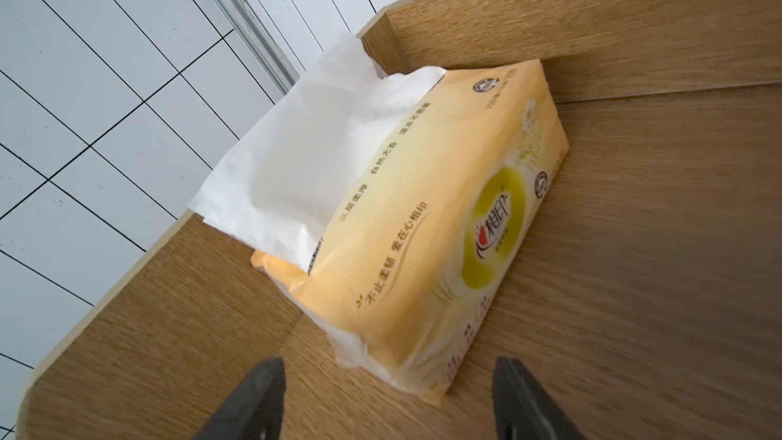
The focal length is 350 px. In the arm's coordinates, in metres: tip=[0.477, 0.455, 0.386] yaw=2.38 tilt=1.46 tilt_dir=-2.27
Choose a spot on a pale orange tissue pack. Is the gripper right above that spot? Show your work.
Pale orange tissue pack: at (443, 218)
Going straight down, the gripper lands at: (451, 438)
Gap right in the picture: about 0.024 m, after correcting for the viewing angle (in raw pixels, the point is left of the landing spot)
Gap up in the picture: about 0.040 m
Picture right, in the arm's axes = (cos(yaw), sin(yaw)) = (cos(2.38), sin(2.38)) = (-0.724, 0.690)
Picture up, in the arm's axes = (-sin(yaw), cos(yaw)) = (-0.690, -0.724)
Move = gap right * picture right + gap up * picture up = 0.024 * (-0.724, 0.690) + 0.040 * (-0.690, -0.724) = (-0.045, -0.012) m
Target = tip + move = (0.477, 0.455) + (-0.045, -0.012) = (0.432, 0.443) m
Distance to move = sqrt((-0.045)^2 + (-0.012)^2) = 0.047 m
Lined up (within 0.02 m)? 0.047 >= 0.02, so no
